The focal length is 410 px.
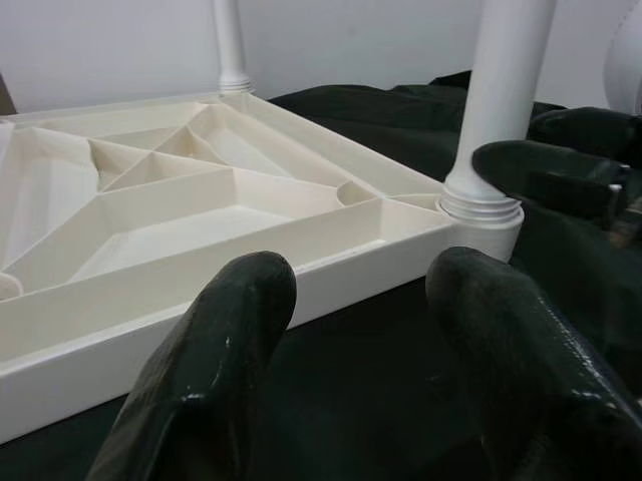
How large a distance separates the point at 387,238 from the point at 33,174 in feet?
1.19

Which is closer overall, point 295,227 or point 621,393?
point 621,393

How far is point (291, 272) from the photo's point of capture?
0.10m

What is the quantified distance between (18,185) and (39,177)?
2.7cm

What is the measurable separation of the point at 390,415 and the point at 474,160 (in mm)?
146

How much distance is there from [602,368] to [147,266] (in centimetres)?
20.0

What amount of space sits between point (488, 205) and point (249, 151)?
29.2 cm

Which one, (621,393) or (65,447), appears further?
(65,447)

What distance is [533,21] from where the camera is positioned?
19.6 centimetres

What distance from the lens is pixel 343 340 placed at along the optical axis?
8.07 inches

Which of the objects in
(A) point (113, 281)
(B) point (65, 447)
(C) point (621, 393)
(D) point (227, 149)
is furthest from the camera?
(D) point (227, 149)

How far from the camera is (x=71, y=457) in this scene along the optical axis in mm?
152

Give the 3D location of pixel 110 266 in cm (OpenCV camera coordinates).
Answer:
(-14.2, 2.0, 26.6)

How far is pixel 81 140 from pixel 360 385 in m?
0.39

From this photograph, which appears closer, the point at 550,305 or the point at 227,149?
the point at 550,305

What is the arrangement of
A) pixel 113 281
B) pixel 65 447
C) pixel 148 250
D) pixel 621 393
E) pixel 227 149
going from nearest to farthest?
1. pixel 621 393
2. pixel 65 447
3. pixel 113 281
4. pixel 148 250
5. pixel 227 149

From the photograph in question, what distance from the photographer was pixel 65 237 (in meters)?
0.26

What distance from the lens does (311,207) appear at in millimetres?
307

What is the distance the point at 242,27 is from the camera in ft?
2.10

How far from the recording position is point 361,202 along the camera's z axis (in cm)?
27.0

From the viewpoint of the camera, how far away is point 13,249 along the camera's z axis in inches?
11.20

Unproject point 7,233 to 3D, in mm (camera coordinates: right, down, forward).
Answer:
(-232, -1, 294)

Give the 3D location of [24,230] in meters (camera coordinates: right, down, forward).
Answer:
(-0.229, -0.004, 0.306)
